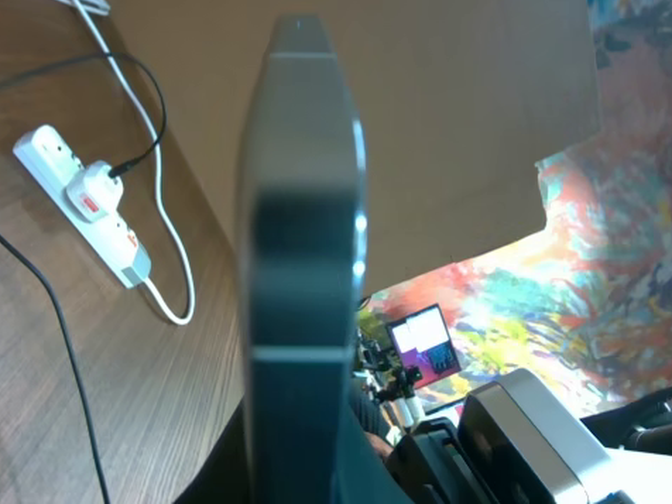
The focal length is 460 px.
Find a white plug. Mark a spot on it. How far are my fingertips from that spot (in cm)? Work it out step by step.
Where the fingertips would meet: pixel (288, 413), depth ≈ 9.5 cm
White plug: pixel (92, 188), depth ≈ 47.2 cm
Forward = object depth - fingertip depth = 47.2 - 9.5 = 37.7 cm
Right of the fingertips ≈ -20.7 cm
Down from the fingertips ≈ -9.9 cm
Total distance = √(forward² + right² + down²) = √(37.7² + (-20.7)² + (-9.9)²) = 44.1 cm
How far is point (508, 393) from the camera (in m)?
0.151
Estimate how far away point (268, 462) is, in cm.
6.0
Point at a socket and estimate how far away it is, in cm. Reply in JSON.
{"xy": [43, 151], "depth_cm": 45.8}
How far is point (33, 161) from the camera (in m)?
0.458
